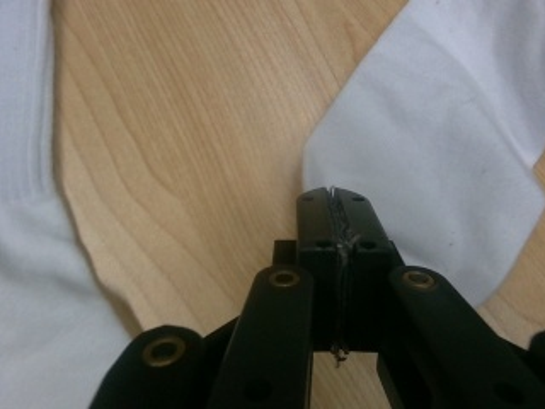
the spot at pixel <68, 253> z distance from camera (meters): 0.123
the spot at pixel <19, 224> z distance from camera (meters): 0.123
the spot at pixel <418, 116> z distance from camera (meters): 0.136
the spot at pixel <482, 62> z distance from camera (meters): 0.144
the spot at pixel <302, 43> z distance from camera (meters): 0.152
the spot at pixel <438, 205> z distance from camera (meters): 0.114
